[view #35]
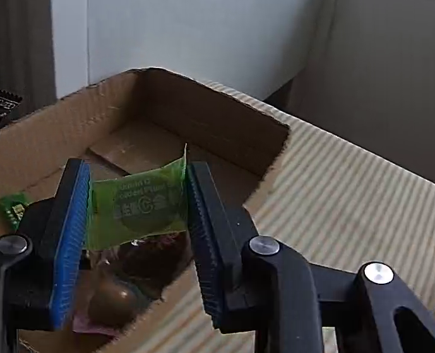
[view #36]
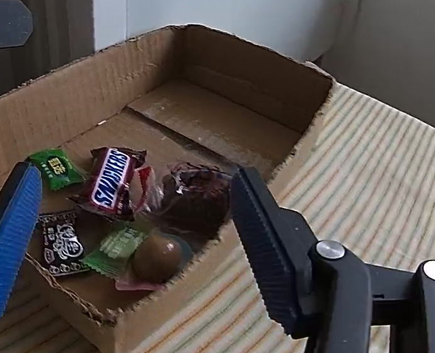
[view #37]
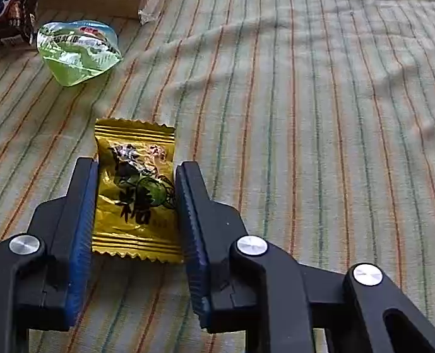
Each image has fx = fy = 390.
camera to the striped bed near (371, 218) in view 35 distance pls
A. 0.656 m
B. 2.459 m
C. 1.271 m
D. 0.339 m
D.
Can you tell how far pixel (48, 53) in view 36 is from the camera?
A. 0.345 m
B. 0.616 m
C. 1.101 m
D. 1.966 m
A.
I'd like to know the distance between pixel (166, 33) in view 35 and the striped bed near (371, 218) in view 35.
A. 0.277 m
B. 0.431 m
A.
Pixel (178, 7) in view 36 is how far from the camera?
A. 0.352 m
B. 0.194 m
A.
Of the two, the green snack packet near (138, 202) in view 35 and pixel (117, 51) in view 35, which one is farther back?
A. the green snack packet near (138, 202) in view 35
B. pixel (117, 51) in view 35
B.
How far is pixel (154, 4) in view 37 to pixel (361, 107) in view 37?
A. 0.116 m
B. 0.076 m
A.
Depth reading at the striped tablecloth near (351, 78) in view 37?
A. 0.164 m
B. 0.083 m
A.
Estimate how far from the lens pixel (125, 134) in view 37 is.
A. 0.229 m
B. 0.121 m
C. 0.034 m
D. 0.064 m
B.
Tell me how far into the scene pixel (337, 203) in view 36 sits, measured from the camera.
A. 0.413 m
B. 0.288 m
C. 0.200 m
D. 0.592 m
B.
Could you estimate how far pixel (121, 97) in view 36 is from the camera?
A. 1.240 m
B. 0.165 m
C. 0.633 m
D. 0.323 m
D.
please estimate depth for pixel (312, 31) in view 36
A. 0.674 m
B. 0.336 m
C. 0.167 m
A.
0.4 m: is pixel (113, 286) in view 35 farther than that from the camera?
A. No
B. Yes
A.
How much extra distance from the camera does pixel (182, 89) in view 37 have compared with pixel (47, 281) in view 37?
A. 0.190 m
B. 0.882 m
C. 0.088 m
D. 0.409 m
C.
